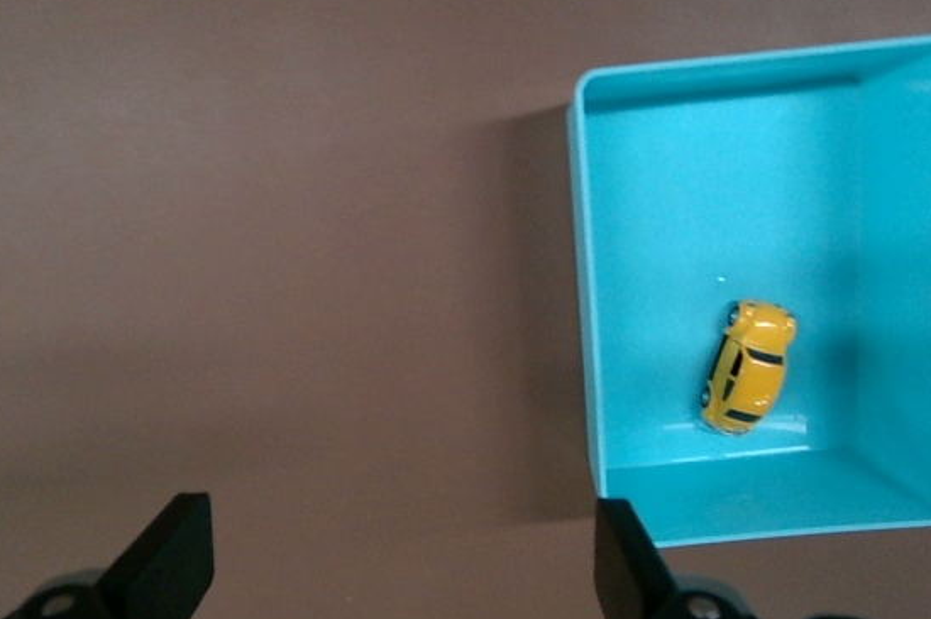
How far in front of the tool tip does the yellow beetle car seen at (x=740, y=394) sit along the approach axis, ignoring sideways offset? The yellow beetle car seen at (x=740, y=394) is 13.2in ahead.
Is the yellow beetle car seen at (x=740, y=394) located on the left relative to the gripper in this image? (Y/N) N
